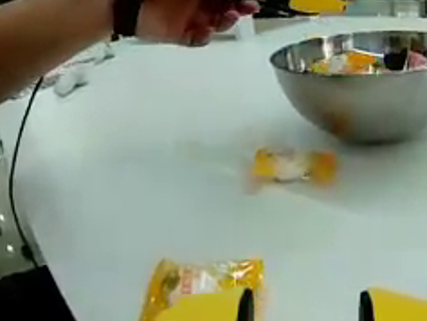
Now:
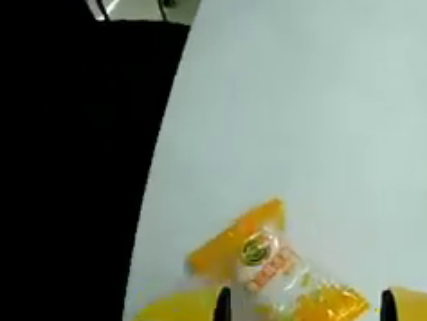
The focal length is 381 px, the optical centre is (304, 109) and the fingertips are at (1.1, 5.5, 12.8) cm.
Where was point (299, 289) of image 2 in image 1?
[213, 278]
